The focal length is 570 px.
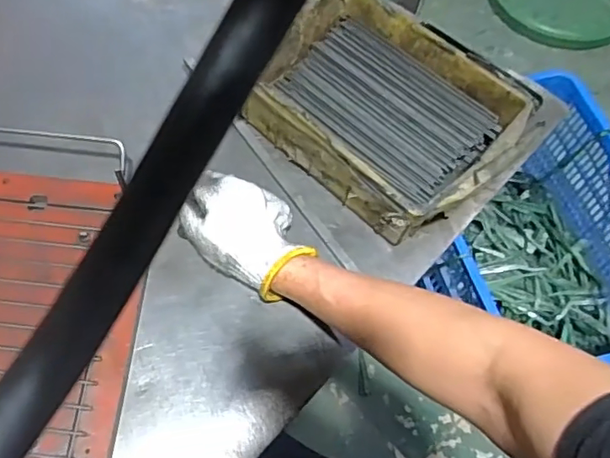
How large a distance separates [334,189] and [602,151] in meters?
0.856

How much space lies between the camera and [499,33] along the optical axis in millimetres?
1736

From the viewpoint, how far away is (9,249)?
488mm

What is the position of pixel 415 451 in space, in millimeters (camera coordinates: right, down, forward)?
(203, 428, 1116)

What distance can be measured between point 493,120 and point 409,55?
0.110 metres

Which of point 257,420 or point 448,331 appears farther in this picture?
point 257,420

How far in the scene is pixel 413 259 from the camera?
546mm

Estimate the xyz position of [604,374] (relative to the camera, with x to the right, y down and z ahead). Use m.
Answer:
(0.154, 0.077, 0.319)

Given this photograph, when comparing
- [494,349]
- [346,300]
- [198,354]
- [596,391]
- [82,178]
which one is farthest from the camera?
[82,178]

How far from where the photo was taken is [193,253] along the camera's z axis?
52.1 centimetres

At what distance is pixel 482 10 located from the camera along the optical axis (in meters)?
1.797

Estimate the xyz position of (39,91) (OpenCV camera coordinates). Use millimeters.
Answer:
(-291, -150, 586)

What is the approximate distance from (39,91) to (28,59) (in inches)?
1.93

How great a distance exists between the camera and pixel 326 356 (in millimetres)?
495

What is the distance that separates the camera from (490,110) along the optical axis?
1.874ft

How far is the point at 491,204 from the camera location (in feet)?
4.366

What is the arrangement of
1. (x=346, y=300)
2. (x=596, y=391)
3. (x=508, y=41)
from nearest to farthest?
1. (x=596, y=391)
2. (x=346, y=300)
3. (x=508, y=41)

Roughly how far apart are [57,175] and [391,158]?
1.094 ft

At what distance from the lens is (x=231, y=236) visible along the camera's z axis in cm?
48.0

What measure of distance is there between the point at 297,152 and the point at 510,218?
2.869 feet

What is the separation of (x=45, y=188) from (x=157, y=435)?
259mm

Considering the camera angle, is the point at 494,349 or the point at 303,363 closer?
the point at 494,349

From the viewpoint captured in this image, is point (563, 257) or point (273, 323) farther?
point (563, 257)
